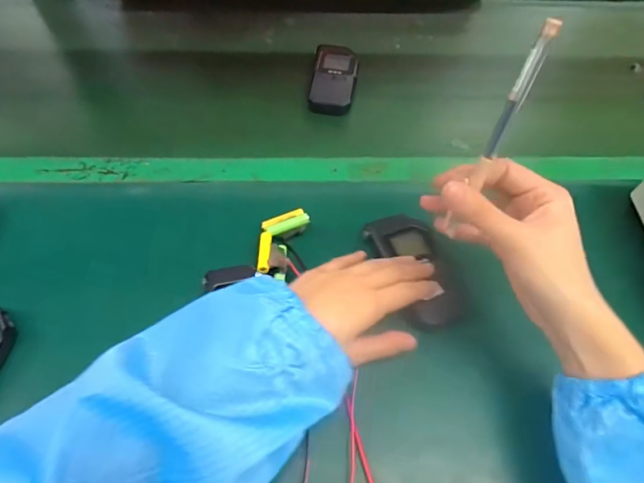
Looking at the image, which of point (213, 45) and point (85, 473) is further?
point (213, 45)

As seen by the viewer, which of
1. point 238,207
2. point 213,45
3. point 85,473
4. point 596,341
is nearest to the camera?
point 85,473

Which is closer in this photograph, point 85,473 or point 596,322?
point 85,473

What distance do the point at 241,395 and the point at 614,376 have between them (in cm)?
24.1

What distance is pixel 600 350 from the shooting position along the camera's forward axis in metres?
0.269

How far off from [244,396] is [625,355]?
0.249 m

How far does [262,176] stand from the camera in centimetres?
45.2

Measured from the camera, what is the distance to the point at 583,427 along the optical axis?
0.271m

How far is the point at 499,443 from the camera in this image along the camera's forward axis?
13.23 inches

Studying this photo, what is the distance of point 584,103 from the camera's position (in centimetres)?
63.4

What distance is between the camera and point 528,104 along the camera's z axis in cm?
67.9

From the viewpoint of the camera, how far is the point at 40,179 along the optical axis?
0.432 meters

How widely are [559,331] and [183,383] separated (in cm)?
25.5

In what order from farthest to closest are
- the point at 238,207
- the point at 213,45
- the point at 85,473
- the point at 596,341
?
the point at 213,45
the point at 238,207
the point at 596,341
the point at 85,473

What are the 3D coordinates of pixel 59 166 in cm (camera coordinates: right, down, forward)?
(-28.3, -8.1, 45.2)

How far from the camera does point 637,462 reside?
0.831 ft

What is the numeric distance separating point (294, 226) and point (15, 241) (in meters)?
0.268

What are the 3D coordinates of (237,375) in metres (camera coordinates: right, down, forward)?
(-0.057, 0.089, 0.279)

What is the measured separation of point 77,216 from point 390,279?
0.316 metres

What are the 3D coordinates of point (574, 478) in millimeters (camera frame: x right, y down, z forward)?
(166, 155, 274)

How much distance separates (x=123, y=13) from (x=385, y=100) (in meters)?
0.431

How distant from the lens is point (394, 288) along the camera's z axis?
0.338m

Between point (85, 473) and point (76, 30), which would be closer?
point (85, 473)
